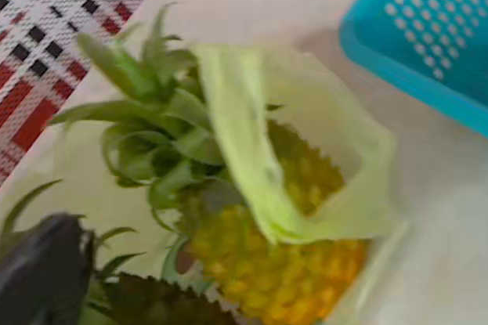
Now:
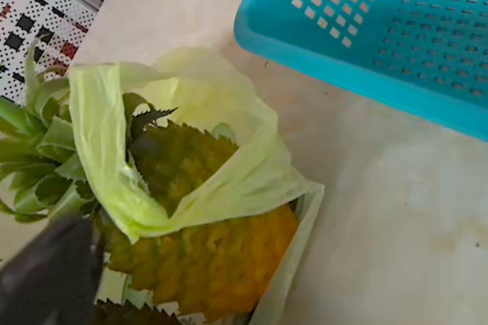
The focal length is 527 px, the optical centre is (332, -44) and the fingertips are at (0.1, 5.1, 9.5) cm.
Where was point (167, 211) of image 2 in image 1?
[302, 218]
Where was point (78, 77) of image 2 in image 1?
[211, 53]
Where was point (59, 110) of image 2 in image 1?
[181, 82]
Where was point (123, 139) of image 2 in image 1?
[264, 131]
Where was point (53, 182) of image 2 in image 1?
[167, 154]
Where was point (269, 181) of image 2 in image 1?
[379, 206]
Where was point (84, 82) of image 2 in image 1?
[219, 61]
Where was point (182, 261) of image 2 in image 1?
[262, 262]
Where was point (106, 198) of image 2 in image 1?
[251, 191]
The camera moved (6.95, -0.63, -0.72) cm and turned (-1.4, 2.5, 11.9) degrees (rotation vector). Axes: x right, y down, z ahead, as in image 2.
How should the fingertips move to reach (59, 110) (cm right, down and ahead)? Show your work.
Match in image 1: (181, 82)
Lens distortion: small
Corrected for the turn = (181, 82) rotated by (1.4, -2.5, -11.9) degrees = (185, 101)
Shift in x = 185 − 59 = 126 px
Pixels from centre = 185 − 332 = -147 px
Depth = (focal length × move right − pixels from centre × move ahead) ÷ shift = (527 × 6.95 − (-147) × (-0.72)) ÷ 126 = (3662.65 − 105.84) ÷ 126 = 3556.81 ÷ 126 = 28.2 cm
Right of the camera ≈ -14.7 cm
Down from the camera ≈ 7.7 cm
Offset = (right, down, depth) − fingertips = (-14.7, 7.7, 28.2) − (0.1, 5.1, 9.5) = (-14.8, 2.6, 18.7) cm
Between the fingers? no
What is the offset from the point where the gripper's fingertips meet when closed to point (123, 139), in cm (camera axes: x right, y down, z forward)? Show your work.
Match in image 1: (264, 131)
Lens distortion: small
Corrected for the turn = (264, 131) rotated by (1.4, -2.5, -11.9) degrees = (278, 130)
Shift in x = 278 − 123 = 155 px
Pixels from centre = 278 − 332 = -54 px
Depth = (focal length × move right − pixels from centre × move ahead) ÷ shift = (527 × 6.95 − (-54) × (-0.72)) ÷ 155 = (3662.65 − 38.88) ÷ 155 = 3623.77 ÷ 155 = 23.4 cm
Right of the camera ≈ -9.3 cm
Down from the camera ≈ 7.6 cm
Offset = (right, down, depth) − fingertips = (-9.3, 7.6, 23.4) − (0.1, 5.1, 9.5) = (-9.4, 2.5, 13.9) cm
Between the fingers? no
